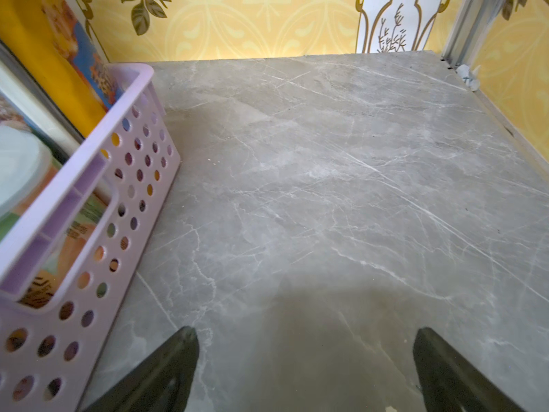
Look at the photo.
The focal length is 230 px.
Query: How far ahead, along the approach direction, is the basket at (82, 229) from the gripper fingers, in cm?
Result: 4 cm.
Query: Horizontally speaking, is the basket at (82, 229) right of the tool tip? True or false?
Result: False.
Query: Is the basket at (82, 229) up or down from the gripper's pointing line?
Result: Up.
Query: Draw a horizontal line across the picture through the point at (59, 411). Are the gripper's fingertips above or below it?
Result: Above.
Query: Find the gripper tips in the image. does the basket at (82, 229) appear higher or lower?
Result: Higher.
